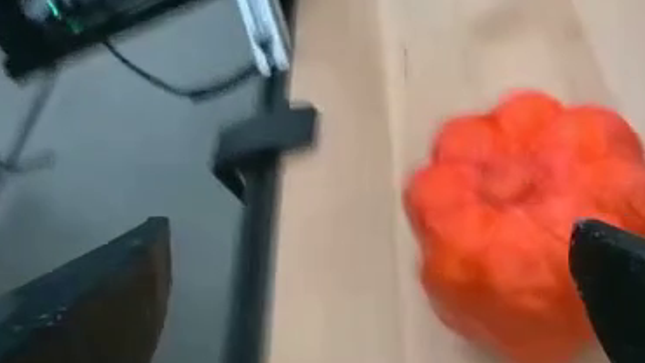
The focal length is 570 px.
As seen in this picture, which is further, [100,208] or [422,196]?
[100,208]

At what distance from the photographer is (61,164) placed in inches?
81.16

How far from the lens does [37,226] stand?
1901 mm

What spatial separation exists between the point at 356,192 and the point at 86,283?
181 millimetres

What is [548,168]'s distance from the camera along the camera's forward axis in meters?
0.15

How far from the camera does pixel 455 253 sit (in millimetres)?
156

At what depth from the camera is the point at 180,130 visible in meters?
1.83

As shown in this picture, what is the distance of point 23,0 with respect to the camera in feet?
1.48

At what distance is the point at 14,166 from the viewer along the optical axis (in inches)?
87.44

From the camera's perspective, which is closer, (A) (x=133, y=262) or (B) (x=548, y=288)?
(A) (x=133, y=262)

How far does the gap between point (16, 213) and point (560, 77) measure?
7.014 ft

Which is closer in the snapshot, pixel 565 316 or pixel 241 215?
pixel 565 316

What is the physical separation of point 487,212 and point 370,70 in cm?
15.4

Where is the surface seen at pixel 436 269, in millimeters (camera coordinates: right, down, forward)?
(32, 25, 162)

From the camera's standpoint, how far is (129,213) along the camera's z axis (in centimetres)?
170.5

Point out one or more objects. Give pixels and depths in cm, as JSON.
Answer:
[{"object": "tomato", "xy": [532, 227], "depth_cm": 14.8}]

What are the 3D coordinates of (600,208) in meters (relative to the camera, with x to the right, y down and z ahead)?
(0.072, 0.007, 0.146)

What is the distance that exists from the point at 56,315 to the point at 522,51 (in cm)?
23.3
